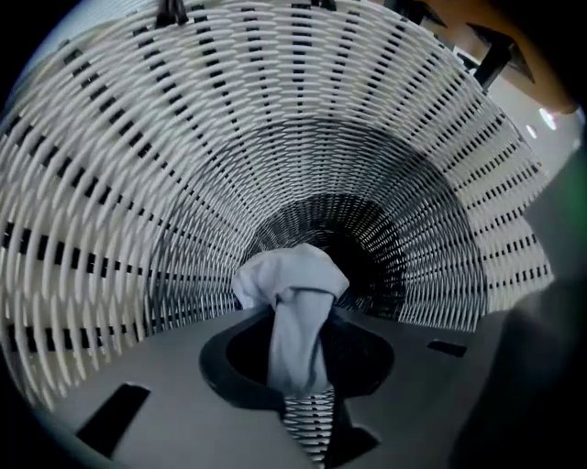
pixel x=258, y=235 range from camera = 23.5 centimeters
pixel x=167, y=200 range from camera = 8.1 centimeters
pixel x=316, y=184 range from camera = 23.6 centimeters
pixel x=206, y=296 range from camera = 14.4 centimeters
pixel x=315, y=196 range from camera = 25.7 centimeters
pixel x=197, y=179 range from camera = 10.3 centimeters
